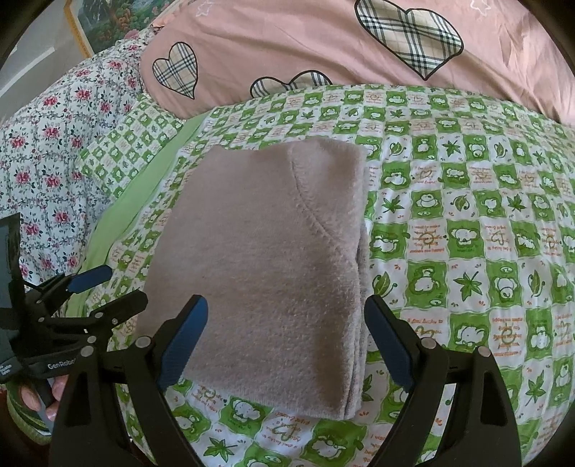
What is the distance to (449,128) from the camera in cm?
22.5

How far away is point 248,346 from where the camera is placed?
14.7 centimetres

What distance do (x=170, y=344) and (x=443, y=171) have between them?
0.305m

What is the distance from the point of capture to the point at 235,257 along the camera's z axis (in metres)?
0.182

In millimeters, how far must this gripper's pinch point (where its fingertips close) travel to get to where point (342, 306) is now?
37

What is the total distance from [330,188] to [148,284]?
0.693 ft

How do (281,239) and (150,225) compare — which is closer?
(281,239)

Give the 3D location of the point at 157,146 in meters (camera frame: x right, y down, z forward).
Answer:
(-0.402, -0.289, 0.575)

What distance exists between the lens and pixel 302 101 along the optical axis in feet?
1.258

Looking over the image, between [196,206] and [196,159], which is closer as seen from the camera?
[196,206]

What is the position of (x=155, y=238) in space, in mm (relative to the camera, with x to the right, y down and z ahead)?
(-226, 1, 340)

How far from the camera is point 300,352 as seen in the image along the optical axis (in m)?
0.135

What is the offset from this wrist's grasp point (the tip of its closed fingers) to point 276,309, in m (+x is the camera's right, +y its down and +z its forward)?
(-0.007, 0.015, 0.024)

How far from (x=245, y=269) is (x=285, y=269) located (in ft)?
0.109

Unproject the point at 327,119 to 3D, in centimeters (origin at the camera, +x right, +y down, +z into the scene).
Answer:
(7.3, -20.4, 34.1)

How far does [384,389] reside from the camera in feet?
0.402

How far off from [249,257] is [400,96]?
383 mm

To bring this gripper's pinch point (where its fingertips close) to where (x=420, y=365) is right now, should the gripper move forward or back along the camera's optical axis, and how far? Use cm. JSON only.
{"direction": "back", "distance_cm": 7.1}

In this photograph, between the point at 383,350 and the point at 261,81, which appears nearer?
the point at 383,350

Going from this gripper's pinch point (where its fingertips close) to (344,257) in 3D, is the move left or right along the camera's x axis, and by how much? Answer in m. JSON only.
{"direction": "right", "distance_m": 0.040}

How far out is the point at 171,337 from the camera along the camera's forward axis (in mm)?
69

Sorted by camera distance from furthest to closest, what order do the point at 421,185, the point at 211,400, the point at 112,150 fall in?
the point at 112,150, the point at 421,185, the point at 211,400

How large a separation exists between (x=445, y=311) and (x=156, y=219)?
44.8 cm

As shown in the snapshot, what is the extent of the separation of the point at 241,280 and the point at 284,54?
1.493 ft

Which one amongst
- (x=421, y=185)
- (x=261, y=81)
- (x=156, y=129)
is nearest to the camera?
(x=421, y=185)

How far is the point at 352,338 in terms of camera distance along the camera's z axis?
125mm

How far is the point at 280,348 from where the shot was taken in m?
0.141
